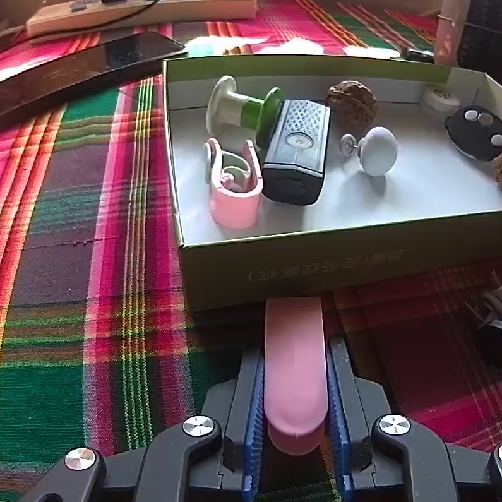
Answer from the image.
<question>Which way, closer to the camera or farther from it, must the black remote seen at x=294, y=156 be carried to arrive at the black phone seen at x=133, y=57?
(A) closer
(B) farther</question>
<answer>B</answer>
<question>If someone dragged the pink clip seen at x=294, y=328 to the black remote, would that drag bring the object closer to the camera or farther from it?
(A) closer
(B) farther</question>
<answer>B</answer>
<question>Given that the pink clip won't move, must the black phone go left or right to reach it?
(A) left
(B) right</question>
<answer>B</answer>
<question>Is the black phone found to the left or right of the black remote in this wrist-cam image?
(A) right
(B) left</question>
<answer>B</answer>
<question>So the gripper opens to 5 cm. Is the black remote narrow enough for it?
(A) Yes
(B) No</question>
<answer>A</answer>
